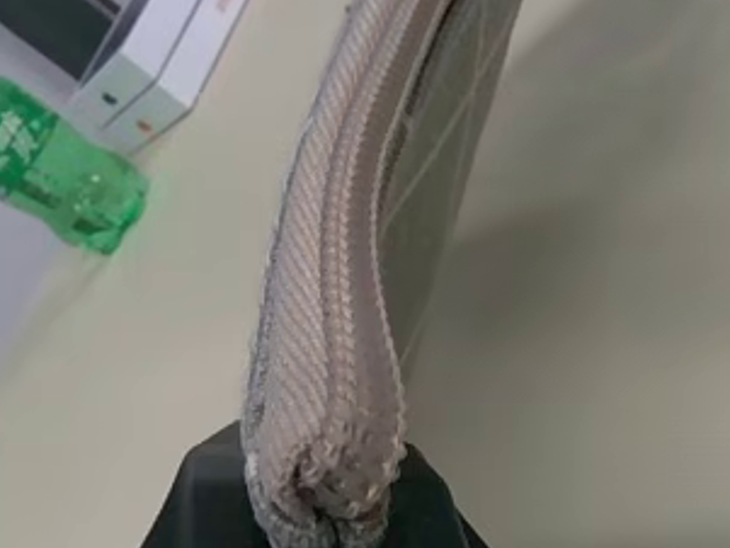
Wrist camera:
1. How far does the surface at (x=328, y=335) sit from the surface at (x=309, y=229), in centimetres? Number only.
1.1
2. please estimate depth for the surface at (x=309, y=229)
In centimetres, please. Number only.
7.8
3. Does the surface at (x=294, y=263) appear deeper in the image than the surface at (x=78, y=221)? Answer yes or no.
no
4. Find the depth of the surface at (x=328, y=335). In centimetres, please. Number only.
7.0
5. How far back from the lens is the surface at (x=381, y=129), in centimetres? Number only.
8.8
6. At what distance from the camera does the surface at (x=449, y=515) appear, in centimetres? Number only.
7.2
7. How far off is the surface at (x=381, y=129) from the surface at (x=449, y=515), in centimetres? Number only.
3.5
